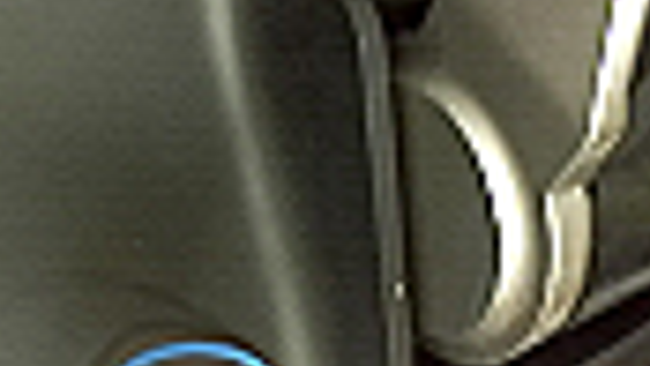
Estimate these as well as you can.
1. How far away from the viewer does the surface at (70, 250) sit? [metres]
It's roughly 0.224 m from the lens.
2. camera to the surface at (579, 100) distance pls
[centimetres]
Estimated at 19.1 cm.
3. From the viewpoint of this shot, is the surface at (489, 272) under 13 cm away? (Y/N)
N
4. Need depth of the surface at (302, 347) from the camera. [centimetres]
Looks like 26.7 cm.
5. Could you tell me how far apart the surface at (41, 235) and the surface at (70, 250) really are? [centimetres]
The distance is about 1.0 cm.
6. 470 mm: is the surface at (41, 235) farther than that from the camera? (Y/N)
N
